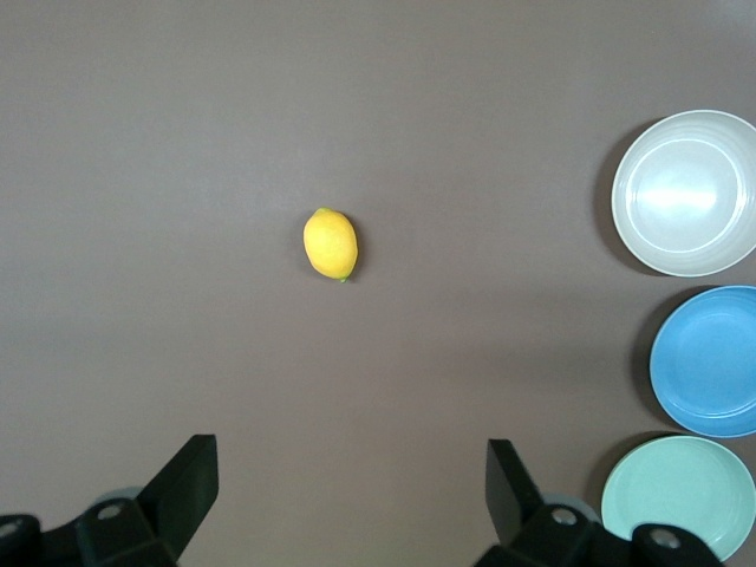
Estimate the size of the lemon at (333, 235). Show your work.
Actual size ~ 7.7 cm
Endpoints: (321, 273), (341, 213)
Size in pixels = sqrt((341 - 321)**2 + (273 - 213)**2) = 63 px
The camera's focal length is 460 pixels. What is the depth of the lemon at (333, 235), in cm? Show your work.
Distance from the camera = focal length * actual size / size in pixels = 460 * 7.7 / 63 = 56.2 cm
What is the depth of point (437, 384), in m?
0.613
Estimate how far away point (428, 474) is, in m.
0.630
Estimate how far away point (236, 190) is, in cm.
59.1
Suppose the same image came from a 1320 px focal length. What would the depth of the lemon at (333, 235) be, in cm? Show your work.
Distance from the camera = focal length * actual size / size in pixels = 1320 * 7.7 / 63 = 161.3 cm
